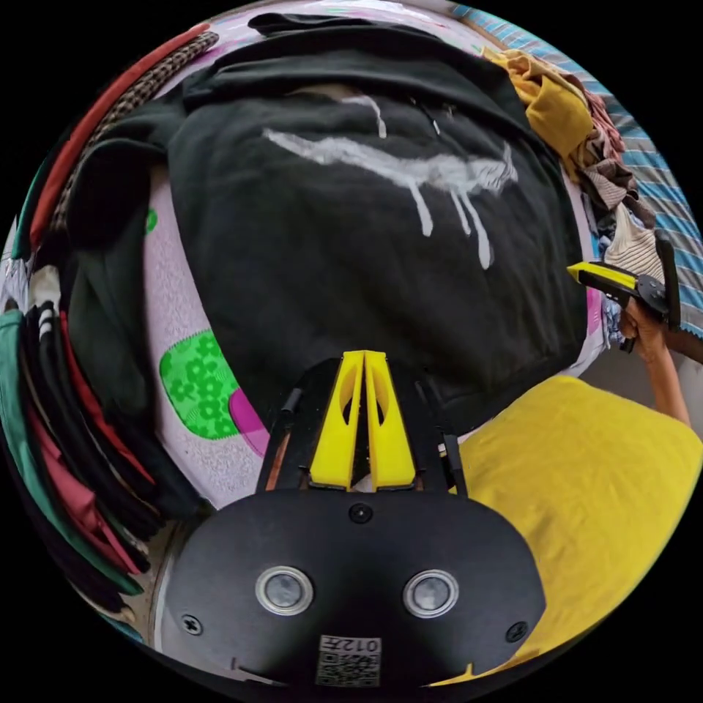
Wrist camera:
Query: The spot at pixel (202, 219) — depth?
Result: 133 mm
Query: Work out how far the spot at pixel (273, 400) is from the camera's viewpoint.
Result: 187 mm
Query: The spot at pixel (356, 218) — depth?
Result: 169 mm
